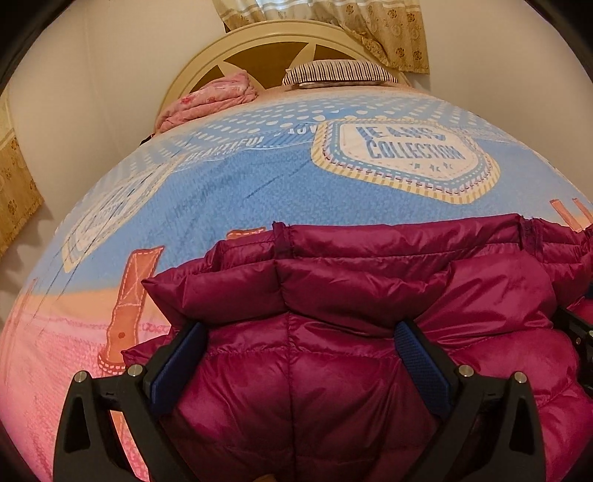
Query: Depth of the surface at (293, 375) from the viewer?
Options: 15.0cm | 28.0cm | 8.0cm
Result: 8.0cm
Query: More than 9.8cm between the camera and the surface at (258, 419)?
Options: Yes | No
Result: No
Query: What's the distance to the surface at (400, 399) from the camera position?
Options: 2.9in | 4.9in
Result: 2.9in
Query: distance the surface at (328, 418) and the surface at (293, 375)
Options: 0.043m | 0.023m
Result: 0.023m
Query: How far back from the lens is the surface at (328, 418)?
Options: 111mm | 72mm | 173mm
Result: 72mm
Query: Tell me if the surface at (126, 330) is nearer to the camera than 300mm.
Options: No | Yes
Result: Yes
